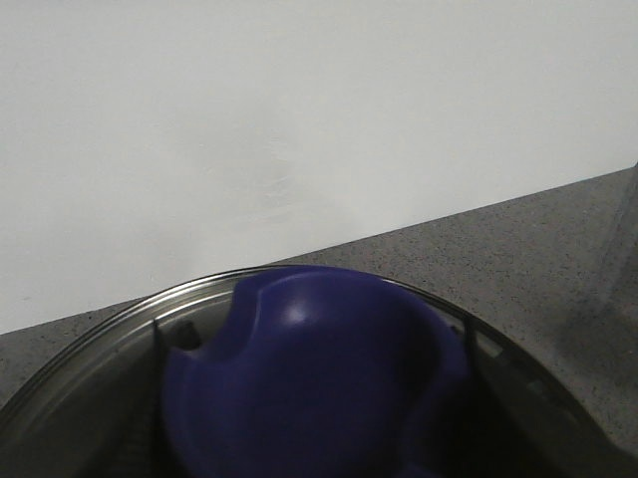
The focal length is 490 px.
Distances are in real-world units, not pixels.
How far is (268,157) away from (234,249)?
8.6cm

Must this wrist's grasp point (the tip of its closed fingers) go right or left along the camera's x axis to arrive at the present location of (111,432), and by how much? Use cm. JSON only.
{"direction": "left", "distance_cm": 3.3}

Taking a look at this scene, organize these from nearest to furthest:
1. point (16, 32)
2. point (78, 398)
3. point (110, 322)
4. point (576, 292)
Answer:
point (78, 398), point (110, 322), point (16, 32), point (576, 292)

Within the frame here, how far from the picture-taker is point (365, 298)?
0.381 feet

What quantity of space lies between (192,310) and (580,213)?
493 millimetres

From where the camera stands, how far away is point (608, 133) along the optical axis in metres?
0.563

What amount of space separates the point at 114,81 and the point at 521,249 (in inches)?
15.06

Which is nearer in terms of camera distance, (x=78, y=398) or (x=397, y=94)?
(x=78, y=398)

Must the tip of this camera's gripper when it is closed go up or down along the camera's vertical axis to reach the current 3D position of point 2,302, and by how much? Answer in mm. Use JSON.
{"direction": "down", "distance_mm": 25}

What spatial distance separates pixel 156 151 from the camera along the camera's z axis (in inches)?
13.24

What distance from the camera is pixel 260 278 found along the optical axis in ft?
0.372

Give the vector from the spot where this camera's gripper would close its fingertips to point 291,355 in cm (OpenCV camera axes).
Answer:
(-0.6, -0.3, -0.8)

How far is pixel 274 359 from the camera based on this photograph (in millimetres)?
106

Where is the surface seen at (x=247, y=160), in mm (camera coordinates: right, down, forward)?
(-54, -44, 373)

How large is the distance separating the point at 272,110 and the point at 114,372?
29.4cm

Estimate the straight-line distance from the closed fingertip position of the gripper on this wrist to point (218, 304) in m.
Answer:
0.065

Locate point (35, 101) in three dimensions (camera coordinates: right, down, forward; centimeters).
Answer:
(-16.5, -6.9, 28.9)

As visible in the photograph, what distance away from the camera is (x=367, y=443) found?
98mm

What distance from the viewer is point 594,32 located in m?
0.463

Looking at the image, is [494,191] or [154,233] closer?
[154,233]

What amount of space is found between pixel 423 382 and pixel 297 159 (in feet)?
1.001

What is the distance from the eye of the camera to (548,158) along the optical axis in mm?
540

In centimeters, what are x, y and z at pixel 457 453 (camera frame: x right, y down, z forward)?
(2.5, 4.2, 8.9)

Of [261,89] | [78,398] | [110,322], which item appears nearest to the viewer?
[78,398]

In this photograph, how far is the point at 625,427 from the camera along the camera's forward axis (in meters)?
0.320

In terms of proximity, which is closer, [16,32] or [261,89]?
[16,32]

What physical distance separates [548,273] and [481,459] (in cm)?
40.0
